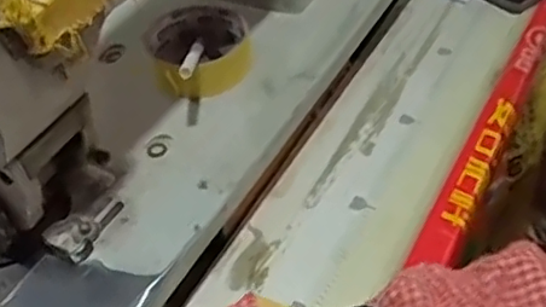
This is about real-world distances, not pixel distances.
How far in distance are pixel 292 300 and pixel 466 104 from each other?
22.9 cm

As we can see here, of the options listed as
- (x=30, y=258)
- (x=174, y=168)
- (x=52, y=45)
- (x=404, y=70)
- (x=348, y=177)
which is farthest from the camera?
(x=404, y=70)

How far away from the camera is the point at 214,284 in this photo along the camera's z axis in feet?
1.568

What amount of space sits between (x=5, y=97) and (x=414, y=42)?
0.414 metres

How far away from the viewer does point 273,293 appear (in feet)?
1.542

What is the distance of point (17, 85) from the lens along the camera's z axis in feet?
1.176

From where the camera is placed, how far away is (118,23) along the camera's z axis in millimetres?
582

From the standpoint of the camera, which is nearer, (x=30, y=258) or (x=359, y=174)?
(x=30, y=258)

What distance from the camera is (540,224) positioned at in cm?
102.6

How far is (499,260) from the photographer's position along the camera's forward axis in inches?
10.77

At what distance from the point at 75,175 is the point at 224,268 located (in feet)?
0.387

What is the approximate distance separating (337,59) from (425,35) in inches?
5.89

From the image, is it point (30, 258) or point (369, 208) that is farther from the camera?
point (369, 208)

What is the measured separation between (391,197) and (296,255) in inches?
3.44

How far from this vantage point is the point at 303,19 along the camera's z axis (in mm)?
595

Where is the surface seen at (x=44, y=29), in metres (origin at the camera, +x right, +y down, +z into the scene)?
(-0.111, -0.060, 0.343)

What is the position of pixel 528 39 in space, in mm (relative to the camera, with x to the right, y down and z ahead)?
(231, -103, 645)

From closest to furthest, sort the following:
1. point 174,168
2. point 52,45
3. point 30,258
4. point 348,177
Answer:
point 52,45 → point 30,258 → point 174,168 → point 348,177

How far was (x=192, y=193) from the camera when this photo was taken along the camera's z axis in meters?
0.468

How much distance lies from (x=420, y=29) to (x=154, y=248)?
0.368 meters

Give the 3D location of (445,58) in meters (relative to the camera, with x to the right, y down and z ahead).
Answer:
(0.156, -0.086, 0.647)

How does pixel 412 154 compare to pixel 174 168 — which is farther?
pixel 412 154

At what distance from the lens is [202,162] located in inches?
19.29
